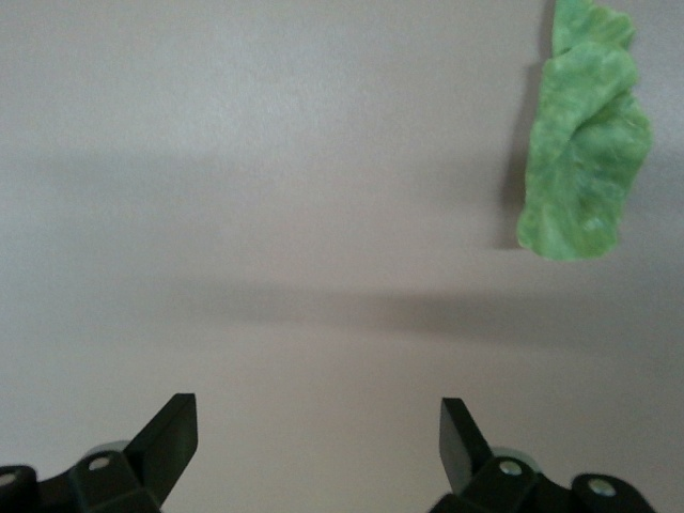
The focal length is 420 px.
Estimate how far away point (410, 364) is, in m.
0.298
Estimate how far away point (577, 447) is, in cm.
29.4
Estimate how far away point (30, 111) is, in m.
0.290
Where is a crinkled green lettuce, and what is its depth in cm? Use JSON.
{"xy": [590, 139], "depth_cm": 23.0}
